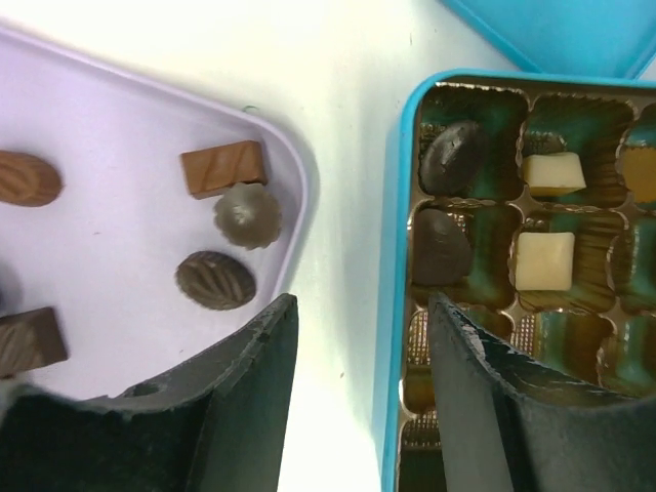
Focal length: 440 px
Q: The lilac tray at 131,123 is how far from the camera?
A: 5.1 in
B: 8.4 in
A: B: 8.4 in
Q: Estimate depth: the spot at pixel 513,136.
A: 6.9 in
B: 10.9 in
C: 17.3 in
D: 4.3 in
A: A: 6.9 in
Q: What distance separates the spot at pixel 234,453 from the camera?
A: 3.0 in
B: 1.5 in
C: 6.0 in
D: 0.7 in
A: A: 3.0 in
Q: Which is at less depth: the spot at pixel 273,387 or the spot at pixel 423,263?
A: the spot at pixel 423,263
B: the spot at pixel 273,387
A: B: the spot at pixel 273,387
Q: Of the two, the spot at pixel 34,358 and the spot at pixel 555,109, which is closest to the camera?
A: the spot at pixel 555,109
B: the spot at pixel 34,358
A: A: the spot at pixel 555,109
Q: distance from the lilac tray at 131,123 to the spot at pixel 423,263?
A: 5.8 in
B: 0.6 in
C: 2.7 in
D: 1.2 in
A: A: 5.8 in
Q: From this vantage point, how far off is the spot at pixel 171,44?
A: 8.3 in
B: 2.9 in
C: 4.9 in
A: A: 8.3 in
